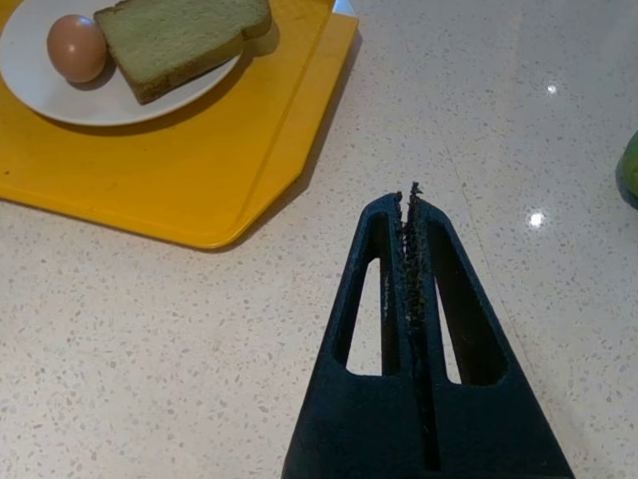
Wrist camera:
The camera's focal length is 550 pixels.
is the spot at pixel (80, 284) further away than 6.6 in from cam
yes
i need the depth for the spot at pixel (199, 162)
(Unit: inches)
It's roughly 15.7 in from the lens.
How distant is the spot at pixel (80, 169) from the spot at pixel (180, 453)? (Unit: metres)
Around 0.217 m, point to point.
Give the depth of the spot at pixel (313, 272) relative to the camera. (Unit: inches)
That's 13.7 in.
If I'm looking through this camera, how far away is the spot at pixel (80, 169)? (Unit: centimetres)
Approximately 40.0 cm.
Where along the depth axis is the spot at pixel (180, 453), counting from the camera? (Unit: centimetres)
30.1 cm from the camera.
